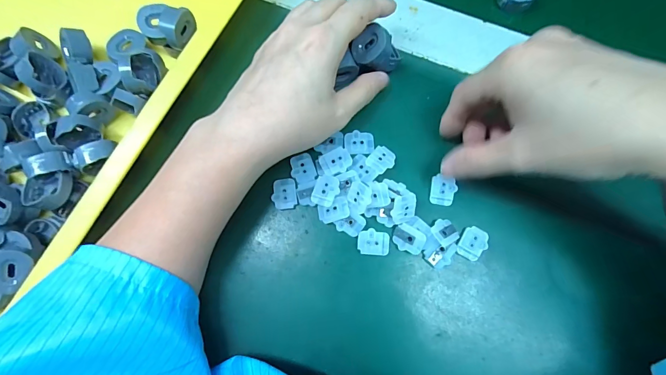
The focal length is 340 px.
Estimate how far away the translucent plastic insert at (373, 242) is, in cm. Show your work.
Opposite edges: (357, 241), (389, 241)
Physical span ≈ 2.2 cm
Apparent span = 389 - 357 = 32 px
Depth = focal length × physical span / apparent span = 340 × 2.2 / 32 = 23.4 cm
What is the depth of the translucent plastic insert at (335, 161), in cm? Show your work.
Opposite edges: (322, 168), (350, 155)
Physical span ≈ 2.2 cm
Apparent span = √((350 - 322)² + (168 - 155)²) = 31 px
Depth = focal length × physical span / apparent span = 340 × 2.2 / 31 = 24.1 cm
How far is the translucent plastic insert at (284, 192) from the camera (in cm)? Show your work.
Opposite edges: (284, 178), (284, 210)
Physical span ≈ 2.2 cm
Apparent span = 210 - 178 = 32 px
Depth = focal length × physical span / apparent span = 340 × 2.2 / 32 = 23.4 cm
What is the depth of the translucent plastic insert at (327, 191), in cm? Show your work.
Opposite edges: (332, 176), (320, 206)
Physical span ≈ 2.2 cm
Apparent span = √((332 - 320)² + (206 - 176)²) = 32 px
Depth = focal length × physical span / apparent span = 340 × 2.2 / 32 = 23.4 cm
